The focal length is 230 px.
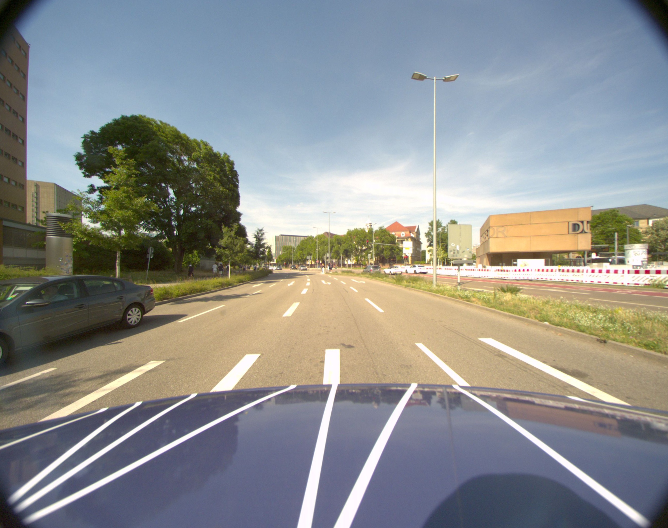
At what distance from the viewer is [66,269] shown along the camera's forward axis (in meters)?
12.7

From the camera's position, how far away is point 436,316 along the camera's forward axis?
7.16m

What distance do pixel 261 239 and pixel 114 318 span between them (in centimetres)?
2780

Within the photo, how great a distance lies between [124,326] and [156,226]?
25.1 metres

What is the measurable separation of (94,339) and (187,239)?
80.9 feet

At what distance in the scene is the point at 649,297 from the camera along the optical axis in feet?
34.9

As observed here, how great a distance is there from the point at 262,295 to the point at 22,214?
52149 mm

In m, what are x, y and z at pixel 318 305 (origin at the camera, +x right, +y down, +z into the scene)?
(-0.72, 1.64, 9.89)

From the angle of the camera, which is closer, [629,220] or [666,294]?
[666,294]

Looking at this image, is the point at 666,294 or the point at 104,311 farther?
the point at 666,294

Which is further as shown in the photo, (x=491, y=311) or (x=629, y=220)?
(x=629, y=220)

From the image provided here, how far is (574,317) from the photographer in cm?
625

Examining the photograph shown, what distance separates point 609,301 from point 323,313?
11947 millimetres

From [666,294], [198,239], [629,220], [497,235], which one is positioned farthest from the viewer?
[629,220]

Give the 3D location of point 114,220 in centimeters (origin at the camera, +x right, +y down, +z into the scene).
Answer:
(-809, -167, 859)

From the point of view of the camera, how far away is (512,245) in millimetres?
28434

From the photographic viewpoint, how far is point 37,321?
4.20 metres

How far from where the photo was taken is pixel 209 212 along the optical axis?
3000 centimetres

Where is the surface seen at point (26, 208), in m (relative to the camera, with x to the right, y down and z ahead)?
(-50.43, -9.39, 38.27)

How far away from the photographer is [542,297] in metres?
11.3

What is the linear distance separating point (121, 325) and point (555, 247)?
122 ft

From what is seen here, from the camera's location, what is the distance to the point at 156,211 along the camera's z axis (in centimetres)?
1069

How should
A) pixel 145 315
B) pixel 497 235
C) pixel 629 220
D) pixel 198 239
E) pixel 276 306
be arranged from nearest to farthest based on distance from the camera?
pixel 145 315 < pixel 276 306 < pixel 198 239 < pixel 497 235 < pixel 629 220
